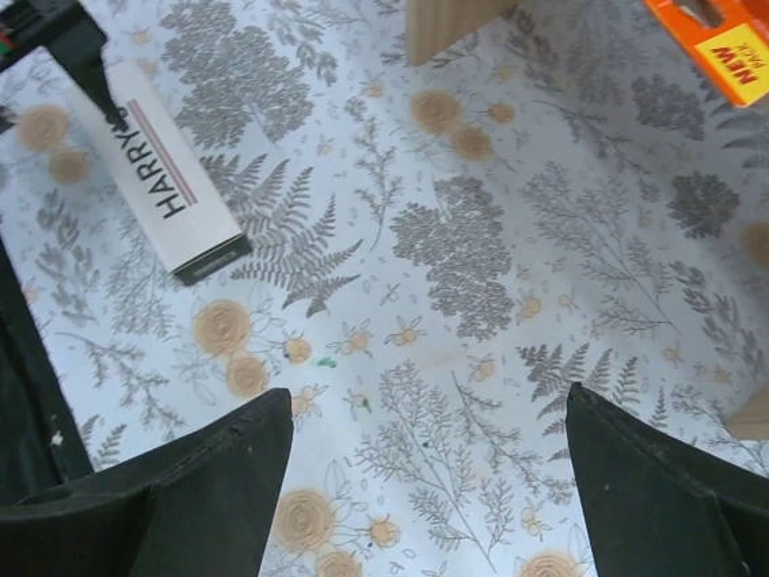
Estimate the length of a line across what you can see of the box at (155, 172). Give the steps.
Real size ~ 5.4 cm
Edges: (122, 193), (190, 151)
Apparent size = sqrt((190 - 122)**2 + (193 - 151)**2) = 80 px
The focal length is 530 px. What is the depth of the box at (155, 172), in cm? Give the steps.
Distance = focal length * real size / apparent size = 530 * 5.4 / 80 = 35.8 cm
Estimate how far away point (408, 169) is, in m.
0.419
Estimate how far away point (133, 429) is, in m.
0.362
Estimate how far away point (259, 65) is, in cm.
43.1
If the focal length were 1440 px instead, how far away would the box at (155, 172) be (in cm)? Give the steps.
Distance = focal length * real size / apparent size = 1440 * 5.4 / 80 = 97.2 cm
